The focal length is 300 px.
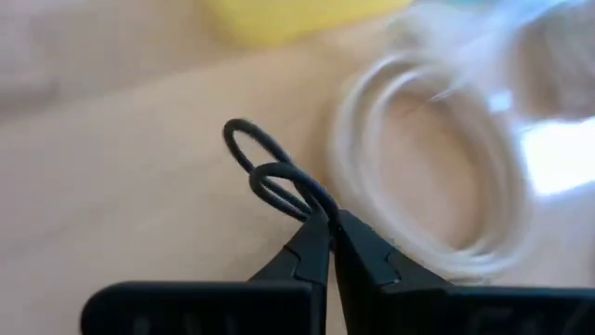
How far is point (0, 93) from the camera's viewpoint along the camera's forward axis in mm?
123

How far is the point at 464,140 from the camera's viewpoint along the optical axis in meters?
0.22

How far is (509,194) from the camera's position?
8.28 inches

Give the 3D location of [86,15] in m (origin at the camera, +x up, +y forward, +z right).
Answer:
(0.077, 0.147, -0.105)

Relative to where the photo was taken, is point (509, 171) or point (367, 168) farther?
point (509, 171)

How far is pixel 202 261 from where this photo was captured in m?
0.13

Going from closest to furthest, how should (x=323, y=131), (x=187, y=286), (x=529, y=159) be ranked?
(x=187, y=286) < (x=323, y=131) < (x=529, y=159)

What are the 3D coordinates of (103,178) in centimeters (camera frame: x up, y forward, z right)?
(-0.3, 12.7, -8.3)

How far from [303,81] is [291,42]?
1.14 inches

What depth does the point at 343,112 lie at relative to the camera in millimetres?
187

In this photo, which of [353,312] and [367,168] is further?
[367,168]

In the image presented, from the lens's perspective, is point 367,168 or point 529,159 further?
point 529,159

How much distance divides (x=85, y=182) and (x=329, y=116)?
0.13 metres

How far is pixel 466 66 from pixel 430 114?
7.7cm

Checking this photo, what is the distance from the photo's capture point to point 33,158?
0.12 m

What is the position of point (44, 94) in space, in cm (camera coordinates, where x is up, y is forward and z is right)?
(3.3, 12.9, -11.1)

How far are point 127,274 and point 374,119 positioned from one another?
0.524 ft

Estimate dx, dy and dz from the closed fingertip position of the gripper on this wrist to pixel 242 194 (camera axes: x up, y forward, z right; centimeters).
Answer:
(0.7, 3.8, -3.9)

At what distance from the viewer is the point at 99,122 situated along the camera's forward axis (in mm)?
133

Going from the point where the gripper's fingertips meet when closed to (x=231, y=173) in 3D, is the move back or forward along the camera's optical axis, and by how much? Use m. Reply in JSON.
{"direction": "forward", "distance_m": 0.039}

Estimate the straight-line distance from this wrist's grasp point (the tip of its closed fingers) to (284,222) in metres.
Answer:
0.05

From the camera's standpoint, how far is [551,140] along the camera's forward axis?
0.894 ft

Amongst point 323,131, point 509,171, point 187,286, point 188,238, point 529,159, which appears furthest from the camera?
point 529,159

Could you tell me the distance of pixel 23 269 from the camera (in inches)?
4.23

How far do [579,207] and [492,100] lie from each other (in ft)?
0.39

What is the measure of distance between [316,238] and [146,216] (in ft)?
0.28

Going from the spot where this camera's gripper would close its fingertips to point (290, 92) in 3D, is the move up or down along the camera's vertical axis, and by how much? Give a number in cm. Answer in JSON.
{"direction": "up", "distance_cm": 6.5}
